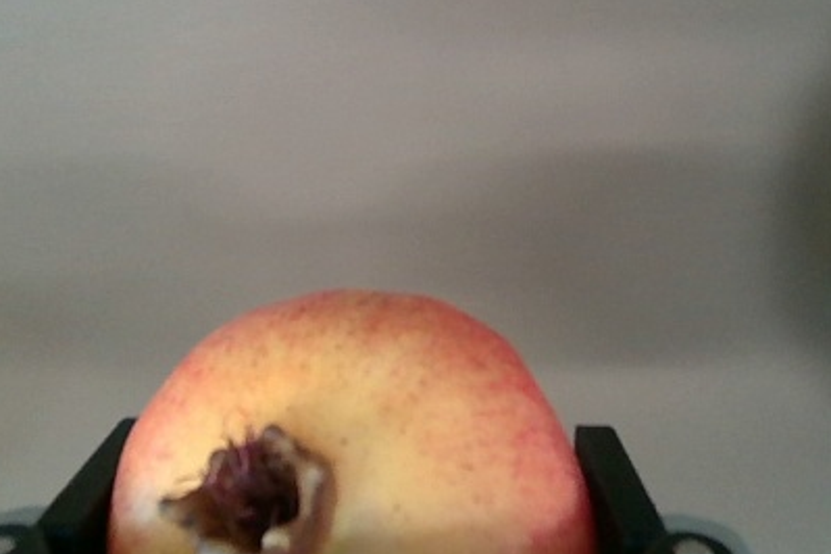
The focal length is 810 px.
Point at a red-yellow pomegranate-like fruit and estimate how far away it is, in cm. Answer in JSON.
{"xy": [350, 477], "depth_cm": 10.5}
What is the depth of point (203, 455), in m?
0.109
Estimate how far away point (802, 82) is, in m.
0.255
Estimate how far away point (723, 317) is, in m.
0.284
